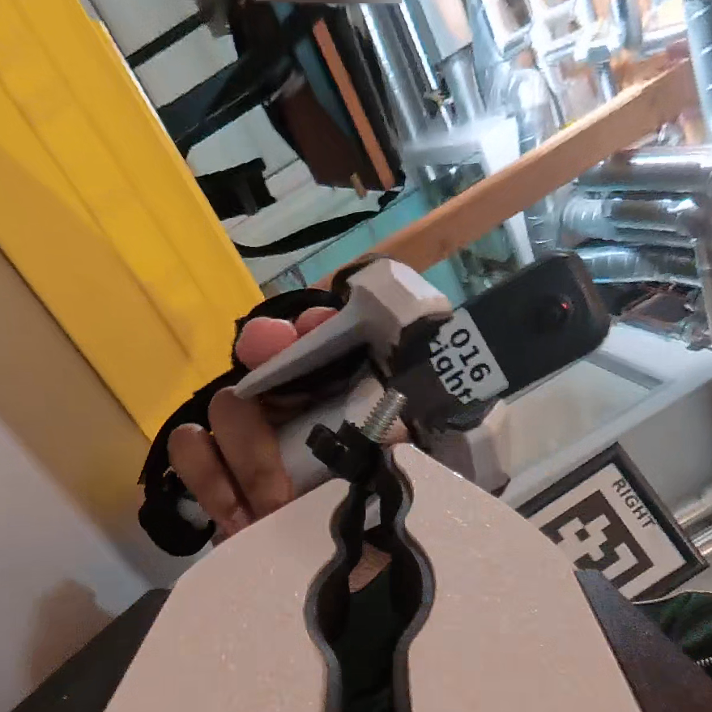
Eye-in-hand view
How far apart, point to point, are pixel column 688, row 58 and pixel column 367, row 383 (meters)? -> Roughly 3.554 m
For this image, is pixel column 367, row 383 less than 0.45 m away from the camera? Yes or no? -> Yes
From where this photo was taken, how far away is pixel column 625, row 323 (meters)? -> Roughly 4.207 m
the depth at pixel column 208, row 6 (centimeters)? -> Roughly 233.7 cm
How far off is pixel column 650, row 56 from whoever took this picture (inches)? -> Roughly 129.4 in
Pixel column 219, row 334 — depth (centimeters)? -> Roughly 38.5 cm
